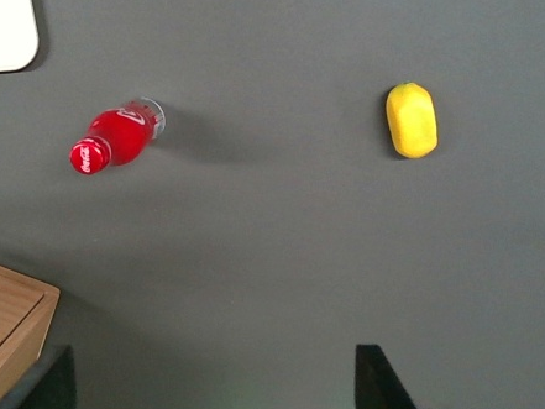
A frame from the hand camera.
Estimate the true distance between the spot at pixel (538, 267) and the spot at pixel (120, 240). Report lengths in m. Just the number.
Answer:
0.519
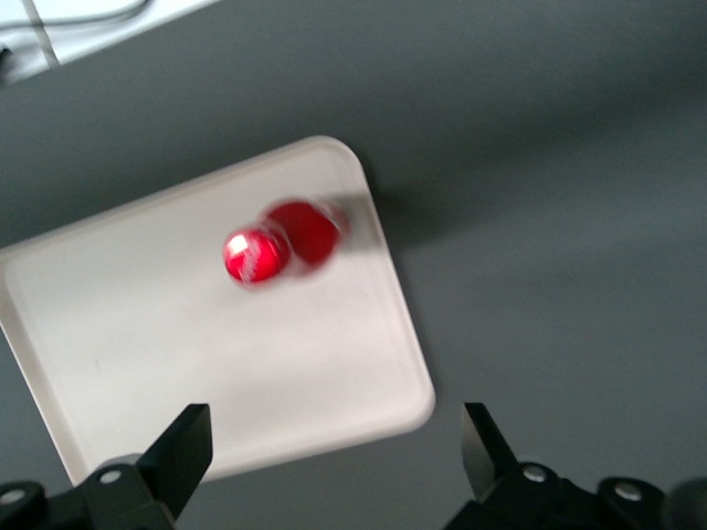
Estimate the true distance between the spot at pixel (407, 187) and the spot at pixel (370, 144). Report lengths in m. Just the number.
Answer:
0.047
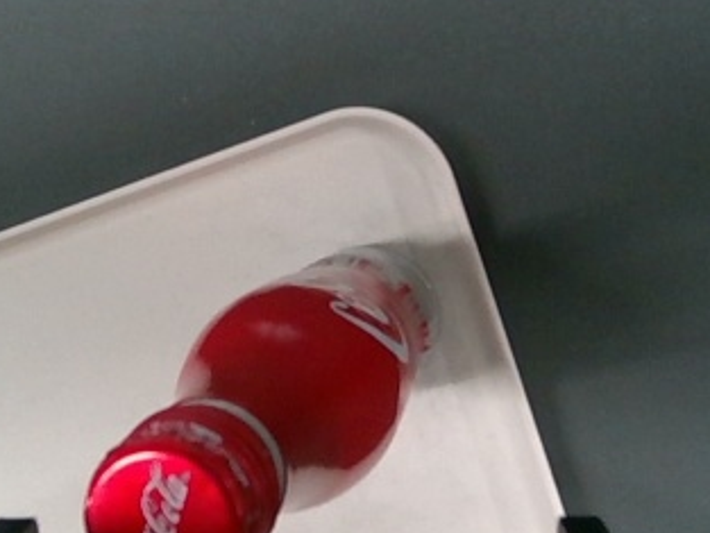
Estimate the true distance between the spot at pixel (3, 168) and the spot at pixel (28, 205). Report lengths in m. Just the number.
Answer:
0.017
